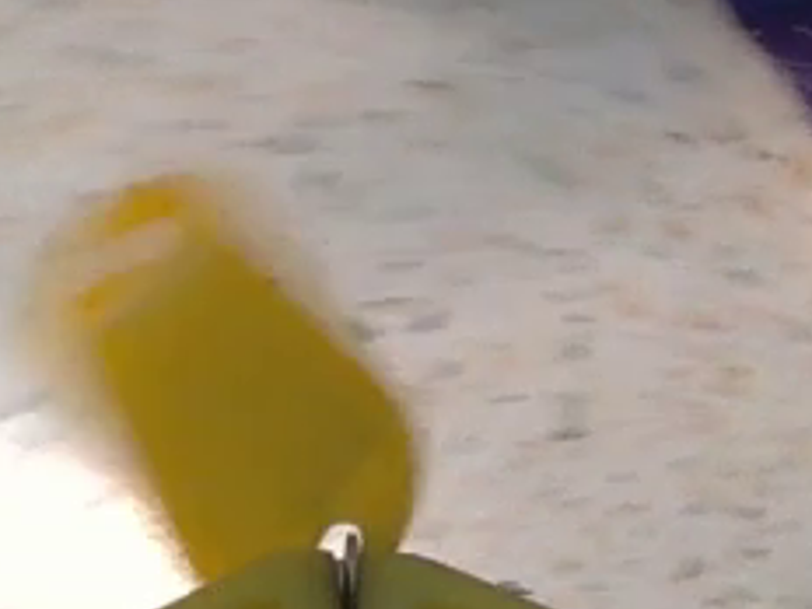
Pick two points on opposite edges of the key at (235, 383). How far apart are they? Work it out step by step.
True size ~ 3.2 cm
Edges: (131, 451), (331, 322)
Apparent size = sqrt((331 - 131)**2 + (451 - 322)**2) = 238 px
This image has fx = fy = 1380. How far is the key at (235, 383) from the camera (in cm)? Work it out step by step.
Distance = focal length * true size / apparent size = 1380 * 3.2 / 238 = 18.6 cm
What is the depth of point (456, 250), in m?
0.179
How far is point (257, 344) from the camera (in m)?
0.180
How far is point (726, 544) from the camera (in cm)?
18.6
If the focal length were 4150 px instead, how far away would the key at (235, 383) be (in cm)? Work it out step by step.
Distance = focal length * true size / apparent size = 4150 * 3.2 / 238 = 55.8 cm
